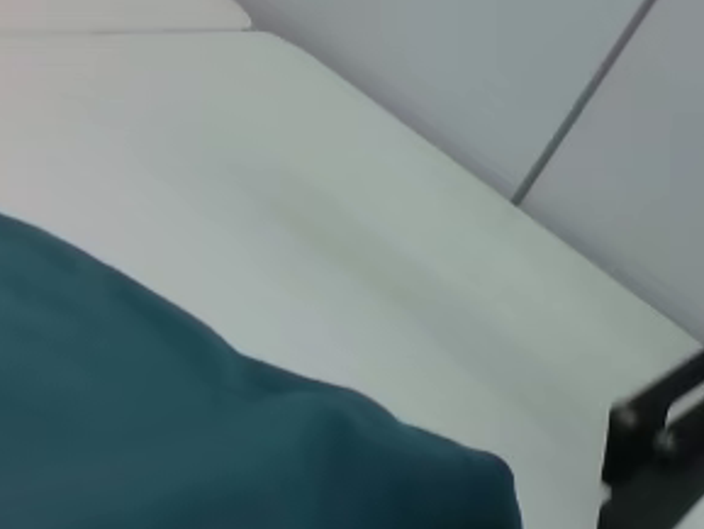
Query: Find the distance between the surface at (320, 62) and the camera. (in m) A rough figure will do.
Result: 0.88m
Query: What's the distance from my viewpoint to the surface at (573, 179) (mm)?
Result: 839mm
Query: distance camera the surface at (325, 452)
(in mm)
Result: 381mm
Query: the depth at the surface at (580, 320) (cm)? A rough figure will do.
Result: 74cm
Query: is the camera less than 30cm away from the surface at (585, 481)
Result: no
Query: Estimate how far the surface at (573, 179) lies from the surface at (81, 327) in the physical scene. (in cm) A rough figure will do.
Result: 50cm
